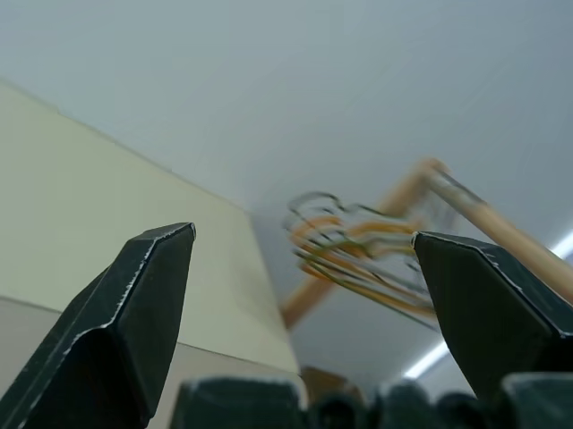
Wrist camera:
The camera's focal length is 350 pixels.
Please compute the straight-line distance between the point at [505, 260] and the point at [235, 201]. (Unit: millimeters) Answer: Roughly 648mm.
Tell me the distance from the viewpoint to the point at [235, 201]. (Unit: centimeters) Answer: Looks like 70.4cm.
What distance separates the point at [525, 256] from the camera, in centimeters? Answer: 35.7cm or so.
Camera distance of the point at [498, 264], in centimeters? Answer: I'd say 7.1cm.
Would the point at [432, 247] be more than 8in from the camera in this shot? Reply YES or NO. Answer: NO
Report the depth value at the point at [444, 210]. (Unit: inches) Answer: Roughly 18.9in from the viewpoint.
